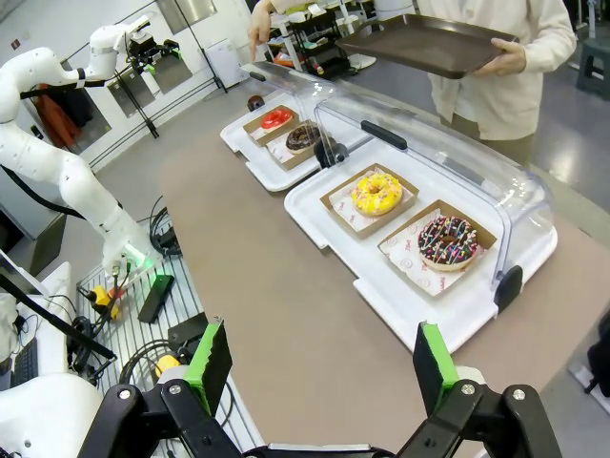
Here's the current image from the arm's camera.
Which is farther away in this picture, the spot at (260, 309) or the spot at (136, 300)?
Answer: It's the spot at (136, 300).
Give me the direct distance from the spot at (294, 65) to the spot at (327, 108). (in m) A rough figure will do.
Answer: 2.70 meters
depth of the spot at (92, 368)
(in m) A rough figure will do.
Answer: The spot at (92, 368) sits about 0.74 meters away.
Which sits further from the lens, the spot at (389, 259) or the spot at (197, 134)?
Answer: The farther one is the spot at (197, 134).
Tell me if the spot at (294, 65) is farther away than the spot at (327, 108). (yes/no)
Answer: Yes
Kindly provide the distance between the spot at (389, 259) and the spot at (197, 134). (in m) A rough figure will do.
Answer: approx 3.11 meters
